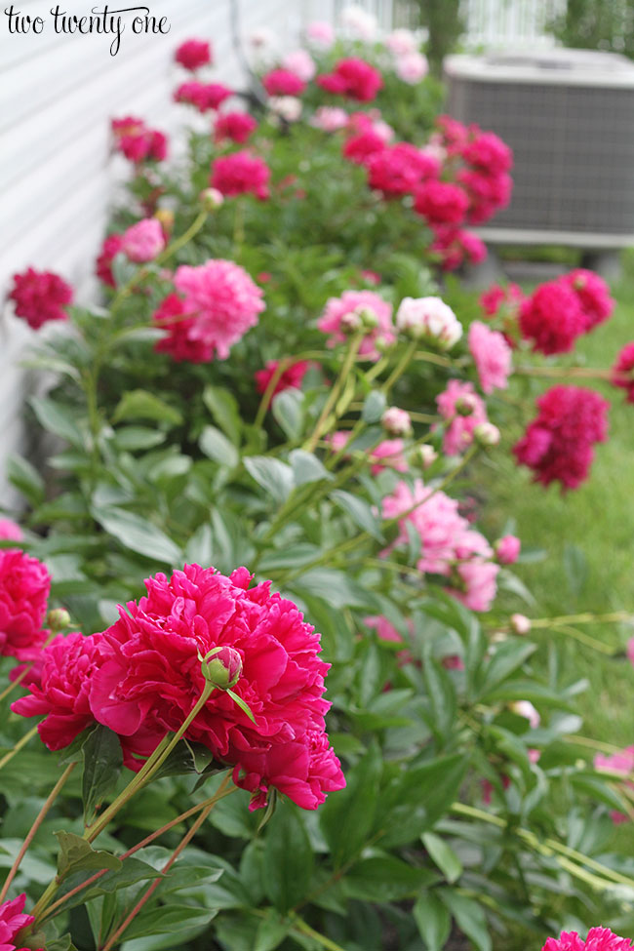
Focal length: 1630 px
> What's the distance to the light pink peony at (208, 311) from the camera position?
1900mm
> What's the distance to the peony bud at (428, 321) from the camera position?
1640mm
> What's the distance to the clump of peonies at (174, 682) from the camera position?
1029mm
